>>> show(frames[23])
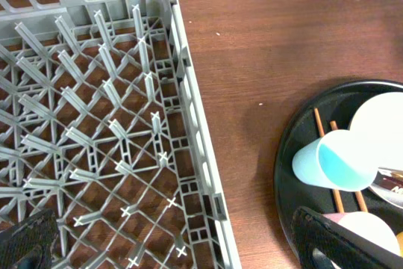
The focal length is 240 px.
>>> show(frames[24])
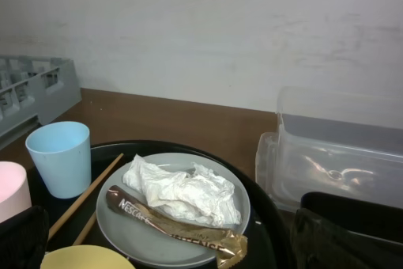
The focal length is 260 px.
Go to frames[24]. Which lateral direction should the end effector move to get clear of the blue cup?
right
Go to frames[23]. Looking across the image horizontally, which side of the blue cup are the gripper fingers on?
left
